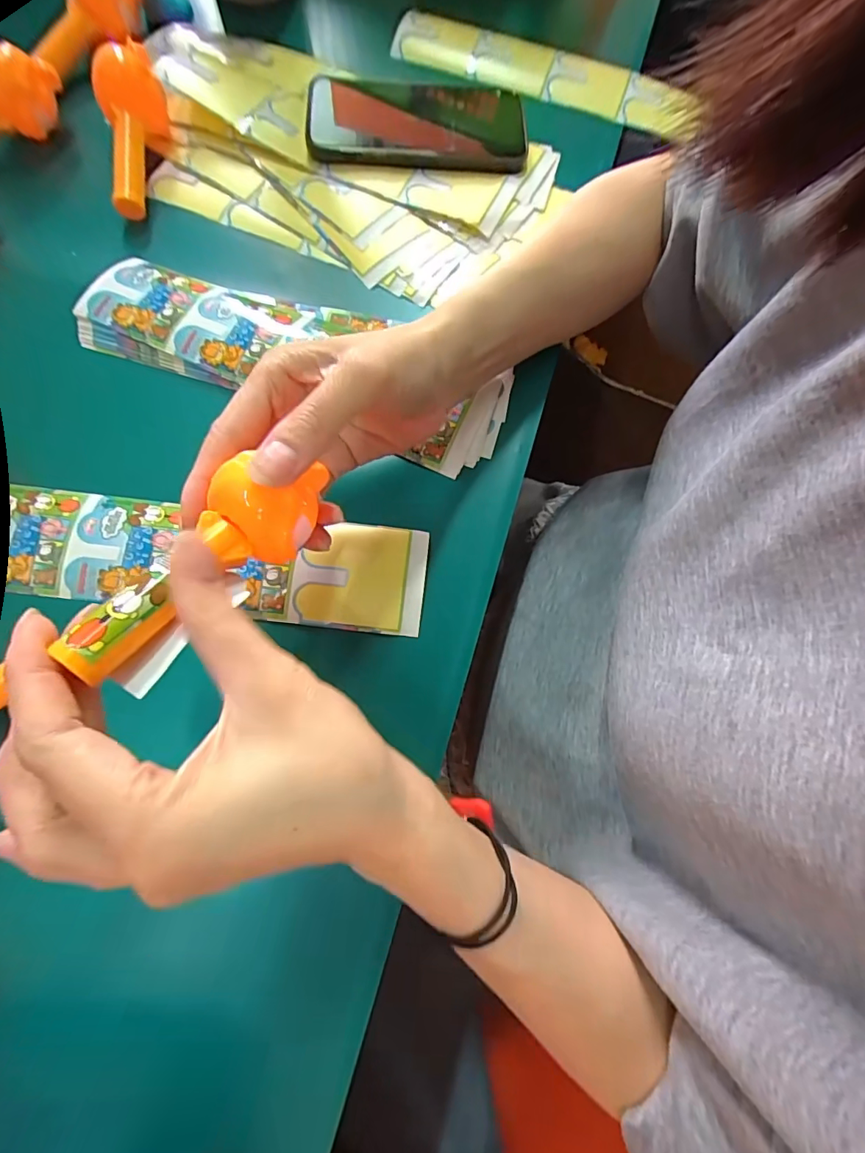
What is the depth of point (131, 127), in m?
0.318
